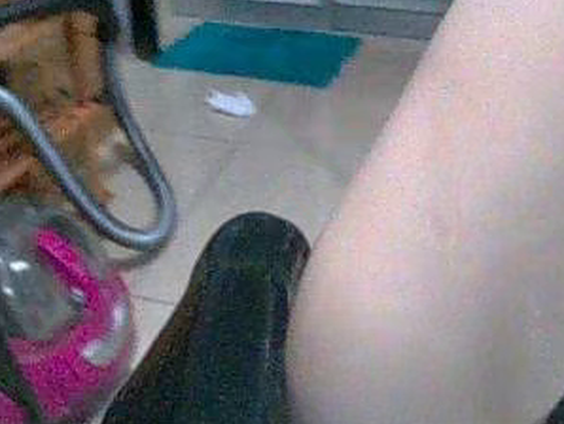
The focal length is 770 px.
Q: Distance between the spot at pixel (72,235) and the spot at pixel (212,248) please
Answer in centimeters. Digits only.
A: 94.7
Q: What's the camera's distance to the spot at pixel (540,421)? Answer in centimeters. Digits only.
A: 6.2
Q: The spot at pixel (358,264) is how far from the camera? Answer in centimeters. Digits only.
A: 6.3
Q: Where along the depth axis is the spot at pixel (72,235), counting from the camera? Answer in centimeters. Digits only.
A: 98.7
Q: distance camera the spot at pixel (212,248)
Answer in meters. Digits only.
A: 0.076
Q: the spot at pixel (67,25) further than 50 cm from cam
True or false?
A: True
